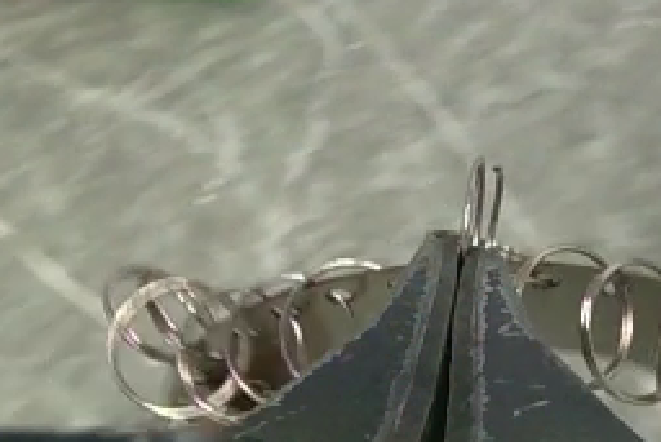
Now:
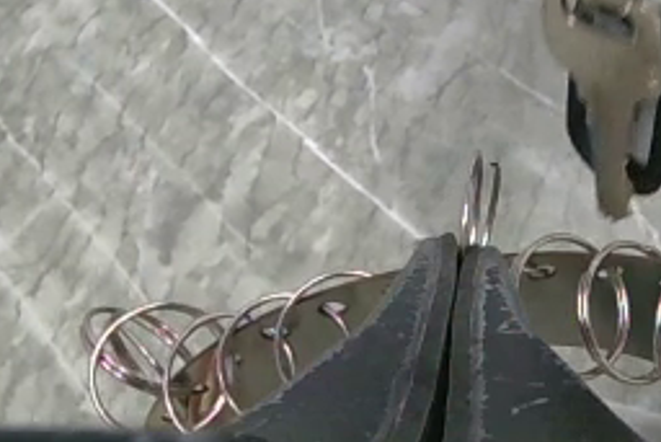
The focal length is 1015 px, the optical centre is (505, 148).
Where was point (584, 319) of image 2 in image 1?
moved
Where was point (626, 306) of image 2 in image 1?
moved
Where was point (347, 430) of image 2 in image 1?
on the gripper
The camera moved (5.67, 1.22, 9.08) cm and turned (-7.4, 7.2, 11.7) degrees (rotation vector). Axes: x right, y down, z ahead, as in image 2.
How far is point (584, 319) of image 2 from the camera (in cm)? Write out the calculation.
Match in image 1: it moved, so can't triangulate
Depth ≈ 14.9 cm
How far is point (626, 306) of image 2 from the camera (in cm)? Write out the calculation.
Match in image 1: it moved, so can't triangulate
Depth ≈ 15.3 cm
